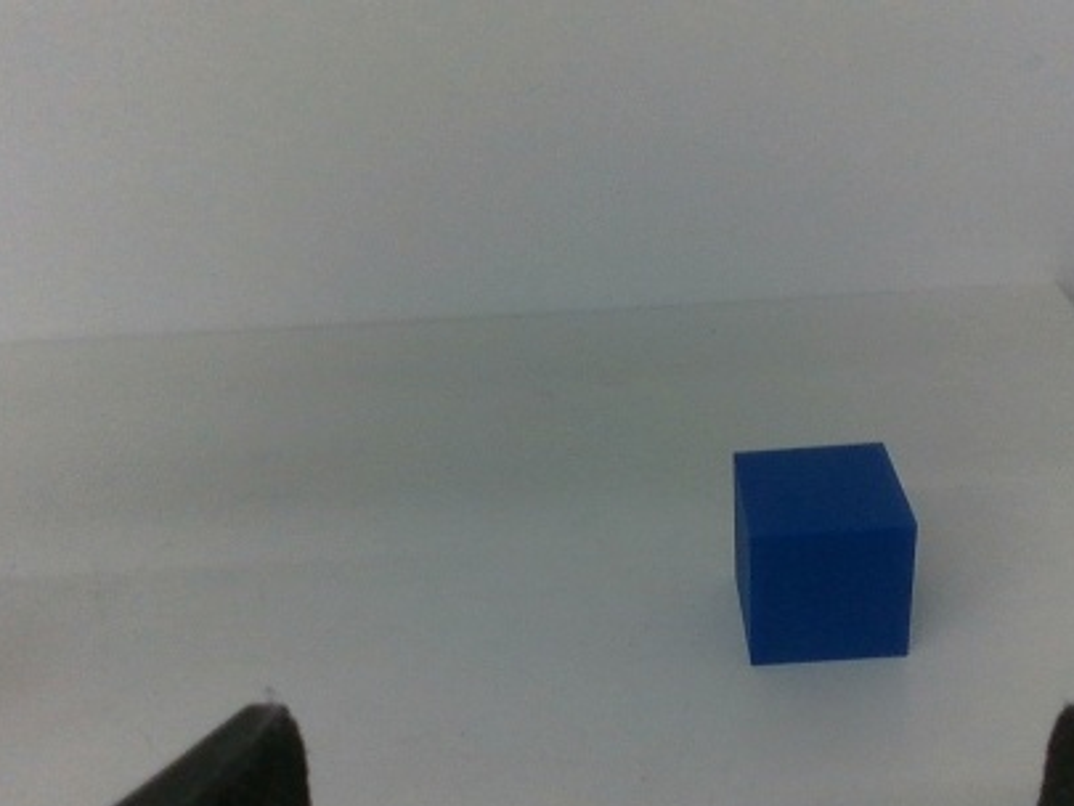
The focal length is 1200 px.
width of the blue cube located at (x=826, y=520) = 5.3 cm
